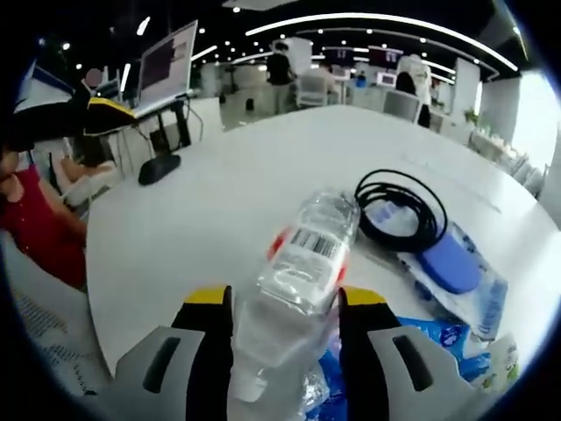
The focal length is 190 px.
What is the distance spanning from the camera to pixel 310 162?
12.28 inches

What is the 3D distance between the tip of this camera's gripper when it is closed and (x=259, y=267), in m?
0.044

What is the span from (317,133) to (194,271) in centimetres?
41.9

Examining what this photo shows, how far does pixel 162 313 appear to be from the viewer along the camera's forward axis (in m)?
0.115

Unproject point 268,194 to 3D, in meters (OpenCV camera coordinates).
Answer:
(-0.021, -0.017, 0.243)

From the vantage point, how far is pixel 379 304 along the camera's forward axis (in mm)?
74

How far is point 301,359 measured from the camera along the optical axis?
0.095 meters

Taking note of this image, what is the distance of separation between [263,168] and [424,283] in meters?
0.272

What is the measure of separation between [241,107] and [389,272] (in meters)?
4.925

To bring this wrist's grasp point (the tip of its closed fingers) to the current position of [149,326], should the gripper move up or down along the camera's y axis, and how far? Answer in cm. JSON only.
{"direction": "down", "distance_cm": 4.7}

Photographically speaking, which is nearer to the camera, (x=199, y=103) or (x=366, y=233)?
(x=366, y=233)

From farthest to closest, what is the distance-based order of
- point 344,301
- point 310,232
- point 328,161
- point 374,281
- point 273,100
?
1. point 273,100
2. point 328,161
3. point 374,281
4. point 310,232
5. point 344,301

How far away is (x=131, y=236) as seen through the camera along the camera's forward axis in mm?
181

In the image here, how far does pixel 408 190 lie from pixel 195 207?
0.910ft

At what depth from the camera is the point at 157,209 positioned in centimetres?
22.3

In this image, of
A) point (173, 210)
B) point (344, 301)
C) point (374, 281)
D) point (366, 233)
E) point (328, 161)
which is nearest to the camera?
point (344, 301)

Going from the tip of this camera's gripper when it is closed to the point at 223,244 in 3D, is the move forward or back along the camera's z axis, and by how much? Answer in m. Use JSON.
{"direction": "forward", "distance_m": 0.051}

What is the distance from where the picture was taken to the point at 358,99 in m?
3.393

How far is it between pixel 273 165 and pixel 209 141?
0.231m

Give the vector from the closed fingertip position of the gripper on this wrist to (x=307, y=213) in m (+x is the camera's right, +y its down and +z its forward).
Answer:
(0.005, -0.051, 0.006)

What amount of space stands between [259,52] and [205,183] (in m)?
4.837

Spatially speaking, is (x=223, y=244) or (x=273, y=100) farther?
(x=273, y=100)

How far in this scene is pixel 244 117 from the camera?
3.791 m

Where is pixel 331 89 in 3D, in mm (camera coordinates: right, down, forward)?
(791, -1972, 2579)

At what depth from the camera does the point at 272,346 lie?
0.104 metres

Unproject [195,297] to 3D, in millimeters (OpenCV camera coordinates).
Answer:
(-48, 49, 83)

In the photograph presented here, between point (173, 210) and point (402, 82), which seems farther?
point (402, 82)
